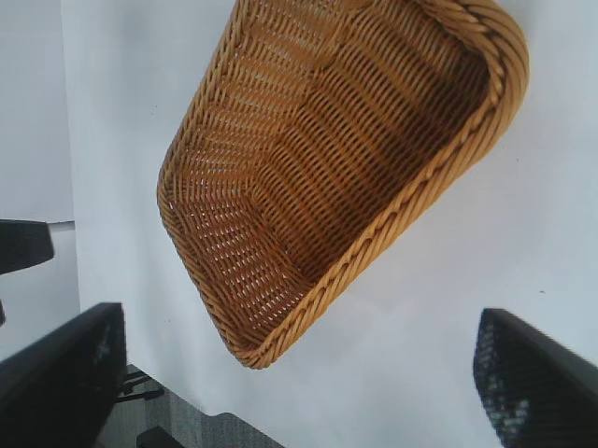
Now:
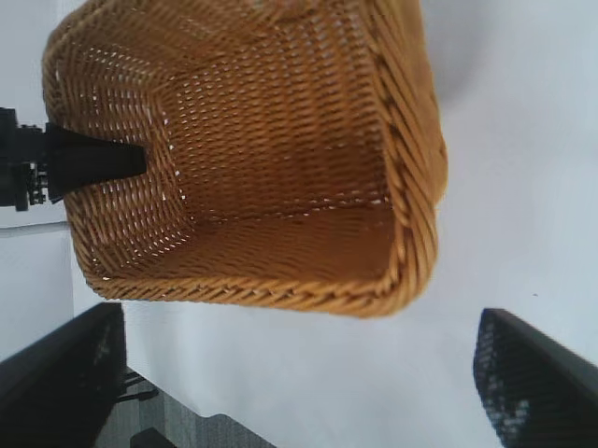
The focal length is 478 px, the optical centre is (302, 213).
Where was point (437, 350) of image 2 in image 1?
[443, 349]
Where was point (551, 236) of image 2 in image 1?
[556, 234]
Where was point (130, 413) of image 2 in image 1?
[136, 413]
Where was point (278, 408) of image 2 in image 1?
[284, 407]
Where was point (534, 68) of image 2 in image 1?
[538, 66]
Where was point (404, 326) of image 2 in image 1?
[409, 325]
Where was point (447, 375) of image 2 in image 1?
[452, 374]
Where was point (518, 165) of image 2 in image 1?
[522, 164]
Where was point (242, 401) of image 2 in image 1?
[248, 401]
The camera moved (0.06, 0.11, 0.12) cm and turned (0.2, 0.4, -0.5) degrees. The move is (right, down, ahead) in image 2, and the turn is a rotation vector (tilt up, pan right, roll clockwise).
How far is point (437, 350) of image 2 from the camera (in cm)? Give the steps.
In image 1: (443, 349)
Lens distortion: small
Without the rotation = (443, 349) rotated by (-0.2, -0.4, 0.5) degrees = (438, 352)
Disparity in y = 352 - 350 = 2 px, too small to triangulate
Depth by eye: about 32.7 cm
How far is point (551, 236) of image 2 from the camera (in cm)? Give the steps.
In image 1: (556, 234)
Lens distortion: small
Without the rotation = (556, 234) rotated by (-0.2, -0.4, 0.5) degrees = (552, 238)
Disparity in y = 238 - 236 = 2 px, too small to triangulate
Depth by eye: about 27.6 cm
